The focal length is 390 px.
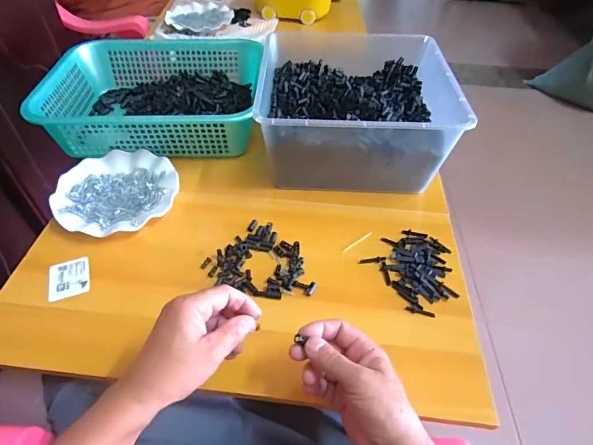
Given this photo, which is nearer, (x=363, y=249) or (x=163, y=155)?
(x=363, y=249)

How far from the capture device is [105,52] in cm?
77.3

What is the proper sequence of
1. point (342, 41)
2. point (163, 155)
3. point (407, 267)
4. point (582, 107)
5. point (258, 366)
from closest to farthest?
point (258, 366)
point (407, 267)
point (163, 155)
point (342, 41)
point (582, 107)

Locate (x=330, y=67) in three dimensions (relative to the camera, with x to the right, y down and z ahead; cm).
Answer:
(6.3, -29.3, 73.2)

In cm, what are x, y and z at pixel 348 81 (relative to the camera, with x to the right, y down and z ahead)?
(9.5, -25.7, 71.0)

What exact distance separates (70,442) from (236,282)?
24.4 centimetres

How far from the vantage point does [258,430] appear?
1.467 ft

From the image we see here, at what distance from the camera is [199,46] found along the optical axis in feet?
2.579

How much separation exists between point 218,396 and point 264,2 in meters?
1.012

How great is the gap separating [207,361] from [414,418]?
7.09 inches

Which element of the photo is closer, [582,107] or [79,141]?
[79,141]

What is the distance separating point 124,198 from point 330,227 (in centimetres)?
31.8

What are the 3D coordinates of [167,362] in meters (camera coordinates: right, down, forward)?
(-0.105, 0.115, 0.312)

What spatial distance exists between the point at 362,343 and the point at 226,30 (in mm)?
929

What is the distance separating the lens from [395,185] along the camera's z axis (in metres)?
0.600

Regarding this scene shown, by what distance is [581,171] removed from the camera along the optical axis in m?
1.833

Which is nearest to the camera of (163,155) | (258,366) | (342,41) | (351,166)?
(258,366)

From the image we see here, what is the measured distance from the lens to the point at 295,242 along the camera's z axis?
54.2 cm

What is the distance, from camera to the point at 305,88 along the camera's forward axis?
0.688 meters

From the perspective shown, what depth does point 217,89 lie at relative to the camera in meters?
0.775

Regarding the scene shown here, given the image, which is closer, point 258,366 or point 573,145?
point 258,366

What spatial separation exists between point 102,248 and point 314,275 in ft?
0.972

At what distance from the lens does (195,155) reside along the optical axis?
659 millimetres
